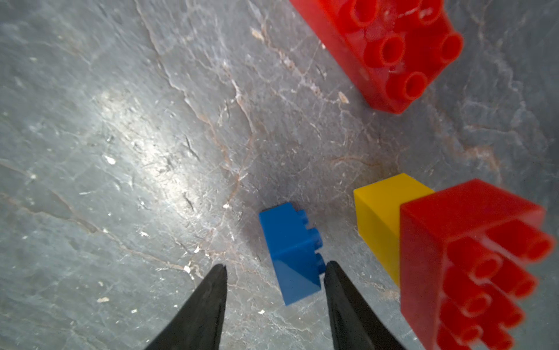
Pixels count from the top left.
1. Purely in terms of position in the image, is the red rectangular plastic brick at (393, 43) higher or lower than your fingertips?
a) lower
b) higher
b) higher
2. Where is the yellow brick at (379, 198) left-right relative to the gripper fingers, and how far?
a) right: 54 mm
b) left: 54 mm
a) right: 54 mm
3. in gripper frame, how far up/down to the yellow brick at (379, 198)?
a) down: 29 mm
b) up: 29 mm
b) up: 29 mm
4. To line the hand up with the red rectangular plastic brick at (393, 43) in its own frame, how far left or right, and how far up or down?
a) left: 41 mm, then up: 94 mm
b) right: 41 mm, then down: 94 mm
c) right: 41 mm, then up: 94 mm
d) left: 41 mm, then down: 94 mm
c) right: 41 mm, then up: 94 mm
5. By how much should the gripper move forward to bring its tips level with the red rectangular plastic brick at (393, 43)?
18 mm
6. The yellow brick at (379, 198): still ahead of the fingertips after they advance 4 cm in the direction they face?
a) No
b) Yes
a) No
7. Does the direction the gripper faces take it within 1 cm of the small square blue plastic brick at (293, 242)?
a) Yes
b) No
b) No
